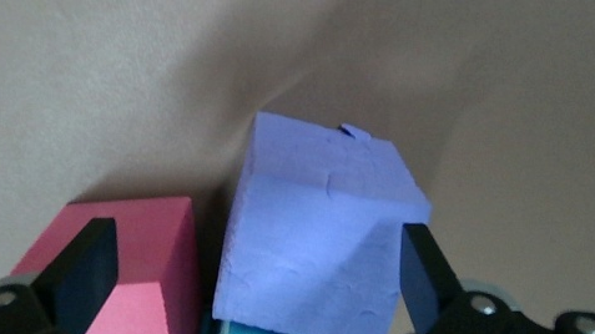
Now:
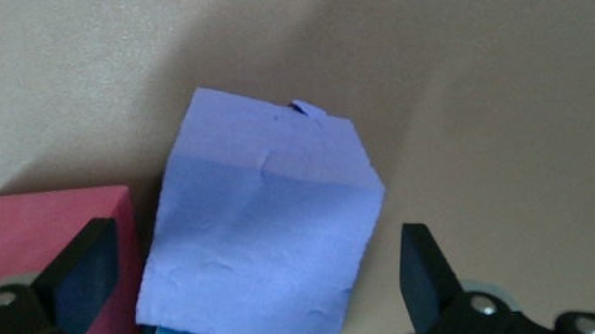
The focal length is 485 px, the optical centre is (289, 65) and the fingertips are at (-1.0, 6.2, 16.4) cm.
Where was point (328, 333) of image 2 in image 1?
[378, 331]
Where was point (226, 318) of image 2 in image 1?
[290, 315]
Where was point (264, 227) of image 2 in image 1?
[327, 237]
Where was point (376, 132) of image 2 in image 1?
[414, 153]
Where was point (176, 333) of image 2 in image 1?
[247, 327]
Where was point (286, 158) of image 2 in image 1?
[345, 178]
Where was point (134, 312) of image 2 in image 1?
[209, 308]
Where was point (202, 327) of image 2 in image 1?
[270, 323]
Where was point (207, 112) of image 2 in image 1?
[272, 135]
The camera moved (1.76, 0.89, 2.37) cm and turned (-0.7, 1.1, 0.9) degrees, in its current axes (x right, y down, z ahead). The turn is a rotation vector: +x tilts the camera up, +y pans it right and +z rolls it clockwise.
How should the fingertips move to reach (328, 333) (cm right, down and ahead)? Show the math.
Match in image 1: (378, 331)
Lens distortion: small
Without the rotation = (378, 331) rotated by (0.7, -1.1, -0.9) degrees = (372, 321)
Parallax in x = 372 - 328 = 44 px
Pixels from centre = 372 - 289 = 83 px
Depth = (focal length × move right - pixels from centre × move ahead) / parallax = (485 × 1.76 - 83 × 2.37) / 44 = (853.6 - 196.71) / 44 = 656.89 / 44 = 14.9 cm
Right of the camera = (x - centre x) × depth / focal length = (328 - 289) × 14.9 / 485 = 1.2 cm
Down from the camera = (y - centre y) × depth / focal length = (333 - 65) × 14.9 / 485 = 8.2 cm
Offset = (right, down, depth) - fingertips = (1.2, 8.2, 14.9) - (-1.0, 6.2, 16.4) = (2.2, 2.0, -1.5) cm
Between the fingers? no
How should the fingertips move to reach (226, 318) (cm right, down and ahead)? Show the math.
Match in image 1: (290, 315)
Lens distortion: small
Without the rotation = (290, 315) rotated by (0.7, -1.1, -0.9) degrees = (285, 308)
Parallax in x = 285 - 226 = 59 px
Pixels from centre = 285 - 289 = -4 px
Depth = (focal length × move right - pixels from centre × move ahead) / parallax = (485 × 1.76 - (-4) × 2.37) / 59 = (853.6 - (-9.48)) / 59 = 863.08 / 59 = 14.6 cm
Right of the camera = (x - centre x) × depth / focal length = (226 - 289) × 14.6 / 485 = -1.9 cm
Down from the camera = (y - centre y) × depth / focal length = (318 - 65) × 14.6 / 485 = 7.6 cm
Offset = (right, down, depth) - fingertips = (-1.9, 7.6, 14.6) - (-1.0, 6.2, 16.4) = (-0.9, 1.4, -1.8) cm
Between the fingers? maybe
